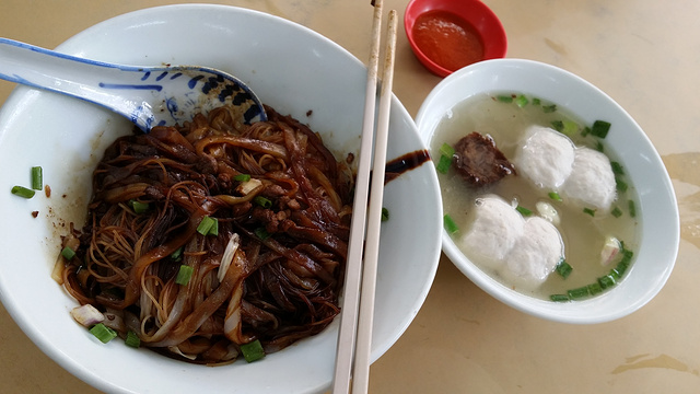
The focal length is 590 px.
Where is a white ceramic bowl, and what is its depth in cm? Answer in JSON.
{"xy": [623, 149], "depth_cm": 28.7}
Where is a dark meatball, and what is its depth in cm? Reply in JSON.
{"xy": [480, 160], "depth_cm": 27.8}
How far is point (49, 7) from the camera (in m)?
0.271
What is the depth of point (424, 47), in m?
0.299
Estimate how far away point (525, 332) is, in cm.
24.9
